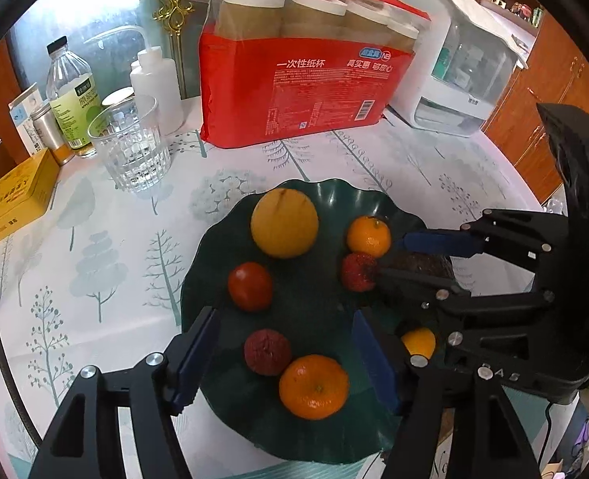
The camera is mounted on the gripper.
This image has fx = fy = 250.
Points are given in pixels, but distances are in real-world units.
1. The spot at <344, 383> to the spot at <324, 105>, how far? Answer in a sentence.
Measured point to point, the spot at <344, 383> and the spot at <324, 105> are 29.3 cm apart.
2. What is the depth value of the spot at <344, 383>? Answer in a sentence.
From where the picture was taken, the spot at <344, 383> is about 13.6 cm away.
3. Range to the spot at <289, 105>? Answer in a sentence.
From the lens, the spot at <289, 105> is about 24.9 cm away.
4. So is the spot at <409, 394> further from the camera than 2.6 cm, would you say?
Yes.
